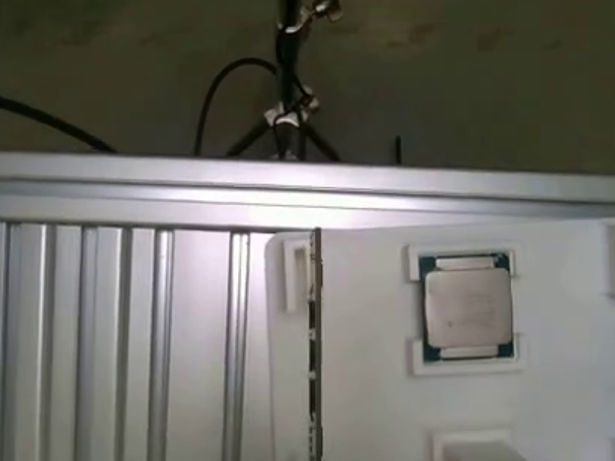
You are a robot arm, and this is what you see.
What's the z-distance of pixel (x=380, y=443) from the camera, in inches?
11.7
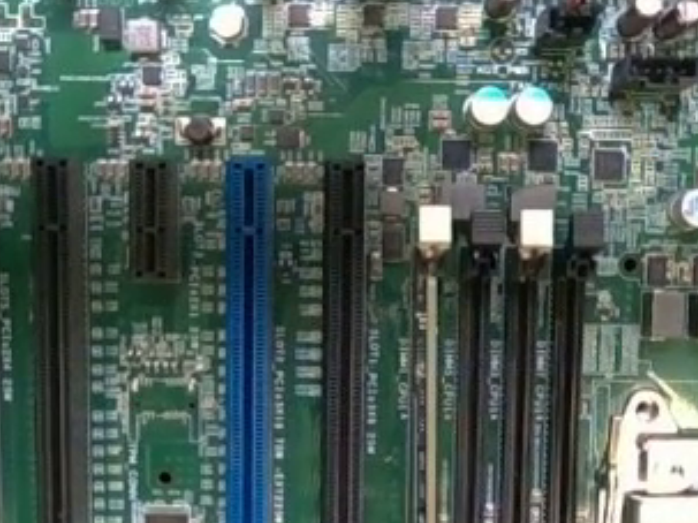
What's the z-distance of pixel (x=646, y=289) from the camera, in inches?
8.0
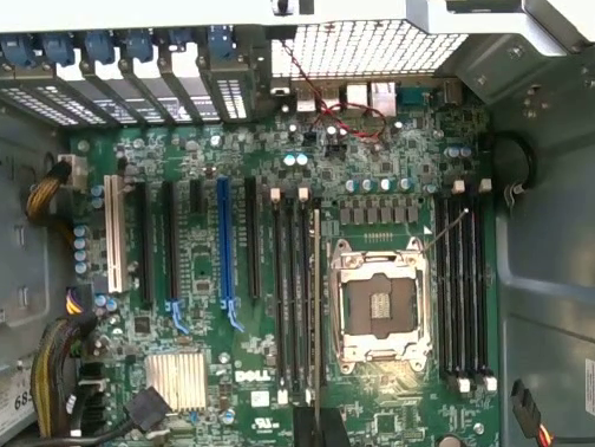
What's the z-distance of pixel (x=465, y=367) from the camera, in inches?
14.2
